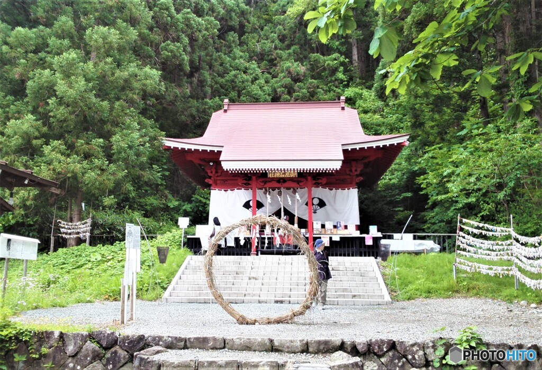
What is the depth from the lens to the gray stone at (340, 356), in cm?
513.7
